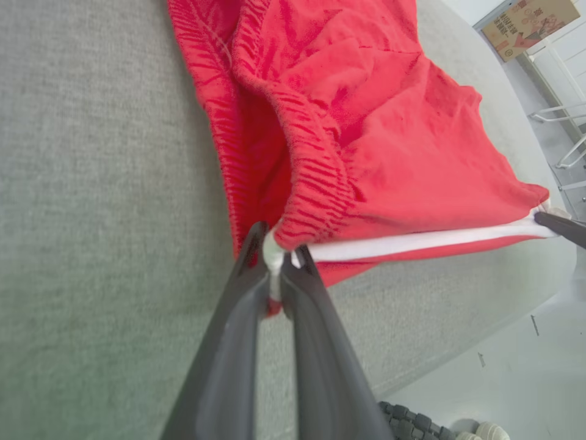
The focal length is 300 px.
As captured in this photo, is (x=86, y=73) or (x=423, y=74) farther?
(x=423, y=74)

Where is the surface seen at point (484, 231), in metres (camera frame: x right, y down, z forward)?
(0.141, 0.008, 0.232)

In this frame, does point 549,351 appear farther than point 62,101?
Yes

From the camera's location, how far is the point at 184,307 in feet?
0.357

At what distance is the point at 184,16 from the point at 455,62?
34.8 cm

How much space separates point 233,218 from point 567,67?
3.950 metres

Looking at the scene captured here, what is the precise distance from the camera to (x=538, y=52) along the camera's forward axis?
2819mm

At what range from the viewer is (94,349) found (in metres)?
0.090

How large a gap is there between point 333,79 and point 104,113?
0.118 metres

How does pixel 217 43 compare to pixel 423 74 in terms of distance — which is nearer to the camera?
pixel 217 43

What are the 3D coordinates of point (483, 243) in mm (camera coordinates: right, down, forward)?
(138, 17, 229)

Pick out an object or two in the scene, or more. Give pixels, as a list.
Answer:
- elastic waistband [320, 183]

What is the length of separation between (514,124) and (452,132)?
27.3 centimetres

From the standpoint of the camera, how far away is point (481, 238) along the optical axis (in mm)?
227

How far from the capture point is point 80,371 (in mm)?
87

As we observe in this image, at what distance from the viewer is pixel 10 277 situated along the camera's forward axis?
0.254ft

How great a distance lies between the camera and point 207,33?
0.129 meters

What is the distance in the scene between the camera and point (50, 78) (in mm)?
90
